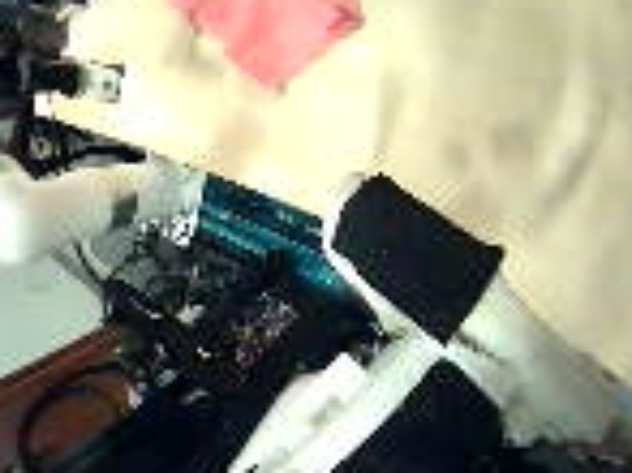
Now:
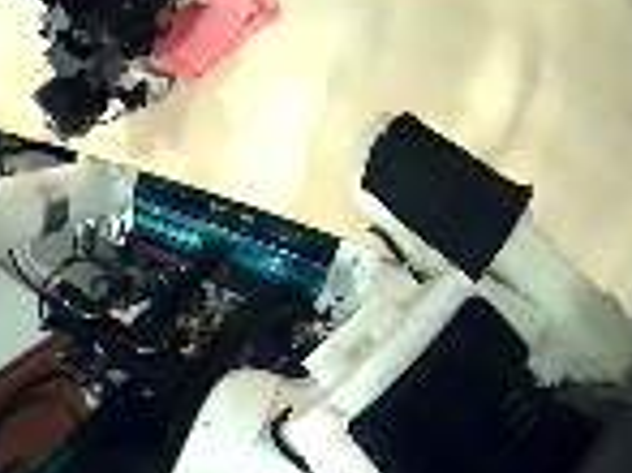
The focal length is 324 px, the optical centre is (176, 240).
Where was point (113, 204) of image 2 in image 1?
[179, 206]
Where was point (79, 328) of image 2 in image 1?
[142, 323]
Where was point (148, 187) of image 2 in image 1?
[216, 190]
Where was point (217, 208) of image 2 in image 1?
[284, 217]
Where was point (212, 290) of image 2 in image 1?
[270, 301]
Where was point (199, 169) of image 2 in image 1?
[269, 176]
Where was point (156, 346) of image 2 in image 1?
[212, 350]
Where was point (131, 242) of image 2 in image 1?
[193, 245]
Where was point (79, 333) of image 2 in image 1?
[143, 327]
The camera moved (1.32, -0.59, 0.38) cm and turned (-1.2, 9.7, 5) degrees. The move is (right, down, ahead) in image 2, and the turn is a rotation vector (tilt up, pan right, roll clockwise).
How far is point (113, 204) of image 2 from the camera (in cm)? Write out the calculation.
Same point in image 1: (179, 206)
Lens distortion: small
With the camera's turn undone = (179, 206) rotated by (1.2, -9.7, -5) degrees = (120, 201)
Shift in x = 120 − 113 = 7 px, too small to triangulate
Estimated depth ≈ 52.6 cm
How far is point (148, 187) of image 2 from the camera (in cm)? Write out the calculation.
Same point in image 1: (216, 190)
Lens distortion: small
With the camera's turn undone = (216, 190) rotated by (1.2, -9.7, -5) degrees = (156, 182)
Shift in x = 156 − 148 = 8 px, too small to triangulate
Estimated depth ≈ 51.2 cm
